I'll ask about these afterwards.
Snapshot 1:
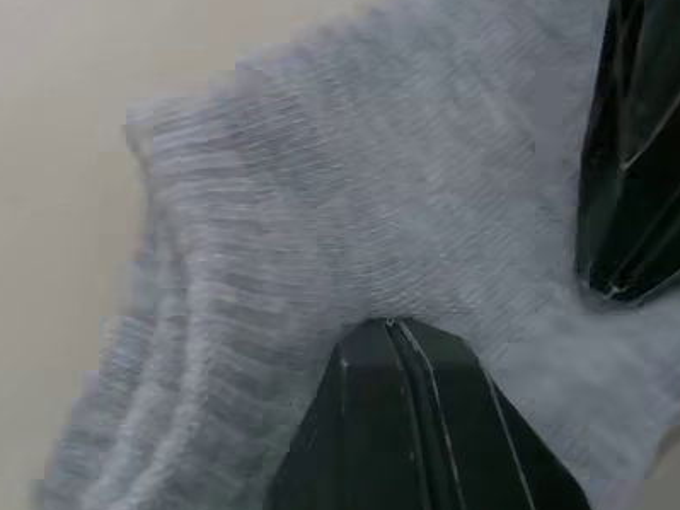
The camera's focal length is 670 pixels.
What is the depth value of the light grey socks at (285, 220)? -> It's 91 millimetres away.
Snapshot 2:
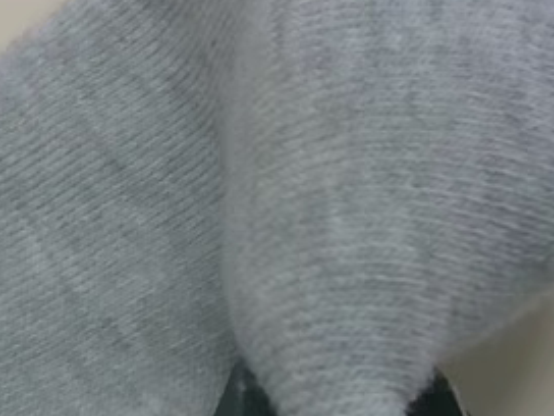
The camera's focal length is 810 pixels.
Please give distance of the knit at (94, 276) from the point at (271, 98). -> Estimated: 33 millimetres.
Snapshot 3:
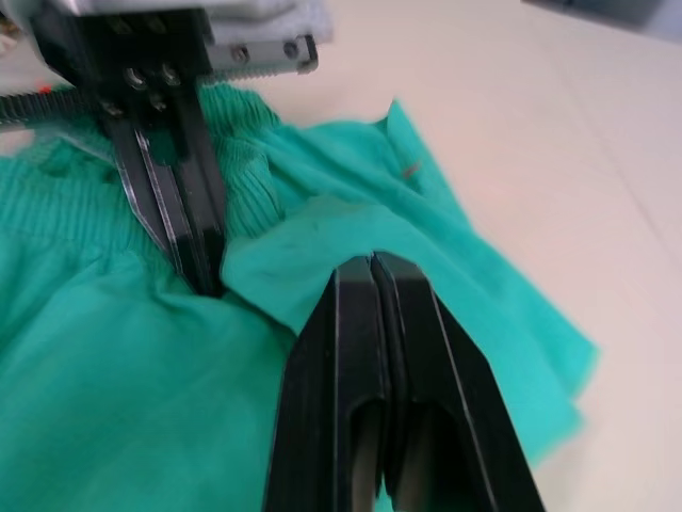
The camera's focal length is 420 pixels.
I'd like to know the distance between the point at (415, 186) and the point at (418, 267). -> ~115 millimetres
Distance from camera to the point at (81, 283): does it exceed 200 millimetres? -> no
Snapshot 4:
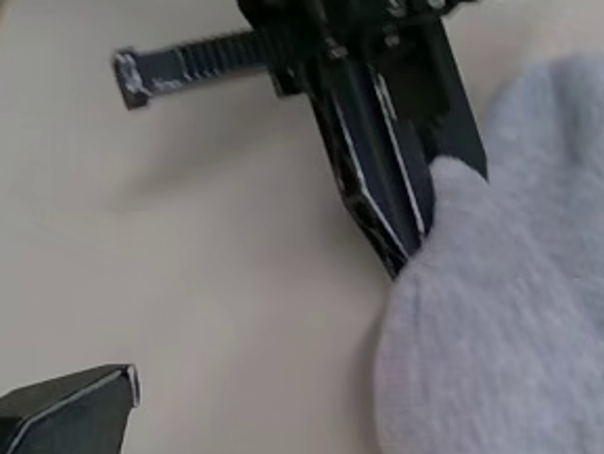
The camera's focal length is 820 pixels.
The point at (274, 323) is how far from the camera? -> About 198 millimetres.
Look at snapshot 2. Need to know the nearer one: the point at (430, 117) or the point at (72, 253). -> The point at (430, 117) is in front.
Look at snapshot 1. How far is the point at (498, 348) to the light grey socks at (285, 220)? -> Looks like 34 millimetres.
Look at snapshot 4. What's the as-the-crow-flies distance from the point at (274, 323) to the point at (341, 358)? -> Somewhere around 20 millimetres.
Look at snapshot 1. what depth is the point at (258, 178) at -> Depth: 93 millimetres.
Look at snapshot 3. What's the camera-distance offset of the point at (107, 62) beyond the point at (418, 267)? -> 32 millimetres more distance.
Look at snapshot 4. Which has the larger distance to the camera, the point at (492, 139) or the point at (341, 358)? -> The point at (492, 139) is farther.
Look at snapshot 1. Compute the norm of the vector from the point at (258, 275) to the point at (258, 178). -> Close to 15 millimetres.
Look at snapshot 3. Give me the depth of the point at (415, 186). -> Maybe 190 millimetres.
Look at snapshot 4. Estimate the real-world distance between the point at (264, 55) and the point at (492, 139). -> Around 66 millimetres.
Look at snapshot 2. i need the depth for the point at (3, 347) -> The depth is 91 millimetres.
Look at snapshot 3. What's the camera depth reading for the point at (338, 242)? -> 120 millimetres, roughly.
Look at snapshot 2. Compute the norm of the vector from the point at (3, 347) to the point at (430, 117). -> That's roughly 54 millimetres.
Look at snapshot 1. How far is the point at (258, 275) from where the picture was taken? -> The depth is 86 millimetres.
